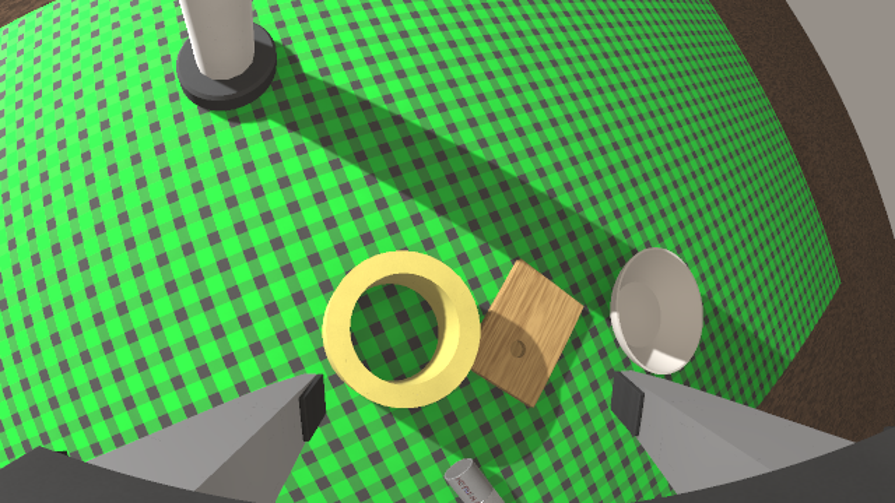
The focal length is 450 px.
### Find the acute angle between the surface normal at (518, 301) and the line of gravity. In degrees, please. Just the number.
0

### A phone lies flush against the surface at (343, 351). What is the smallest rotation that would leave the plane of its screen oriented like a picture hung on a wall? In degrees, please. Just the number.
90

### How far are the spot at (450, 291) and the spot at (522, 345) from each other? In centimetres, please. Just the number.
9.8

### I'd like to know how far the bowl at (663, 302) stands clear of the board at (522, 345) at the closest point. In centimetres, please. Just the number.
2.4

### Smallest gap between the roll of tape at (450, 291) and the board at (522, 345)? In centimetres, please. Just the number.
0.6

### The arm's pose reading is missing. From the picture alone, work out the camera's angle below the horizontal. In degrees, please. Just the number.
67

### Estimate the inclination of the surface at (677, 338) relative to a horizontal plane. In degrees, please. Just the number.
53

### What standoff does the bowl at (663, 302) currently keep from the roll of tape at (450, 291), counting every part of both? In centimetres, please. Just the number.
13.2

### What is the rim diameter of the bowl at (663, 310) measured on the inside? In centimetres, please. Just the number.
11.6

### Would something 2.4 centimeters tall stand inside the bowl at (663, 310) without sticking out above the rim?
yes

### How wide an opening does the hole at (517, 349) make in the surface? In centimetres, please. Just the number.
1.5

